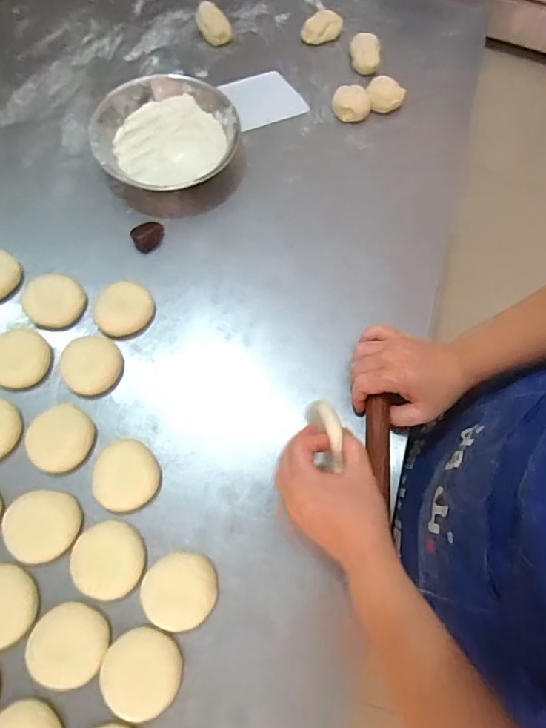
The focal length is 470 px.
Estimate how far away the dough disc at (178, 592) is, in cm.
44.9
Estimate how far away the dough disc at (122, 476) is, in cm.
48.4
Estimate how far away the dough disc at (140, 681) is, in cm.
41.8
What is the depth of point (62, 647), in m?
0.404
